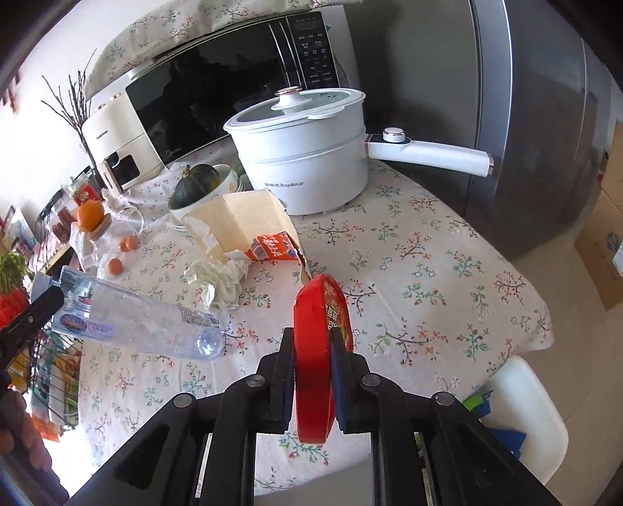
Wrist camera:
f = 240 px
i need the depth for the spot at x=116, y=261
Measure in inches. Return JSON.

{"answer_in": 17.1}

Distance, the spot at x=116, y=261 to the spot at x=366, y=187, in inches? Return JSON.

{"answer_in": 23.1}

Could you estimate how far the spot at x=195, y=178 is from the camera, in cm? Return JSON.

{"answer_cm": 37.9}

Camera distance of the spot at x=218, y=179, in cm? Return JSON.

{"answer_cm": 41.0}

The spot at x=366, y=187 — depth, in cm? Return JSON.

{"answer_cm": 41.5}

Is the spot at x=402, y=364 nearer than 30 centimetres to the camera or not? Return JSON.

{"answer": true}

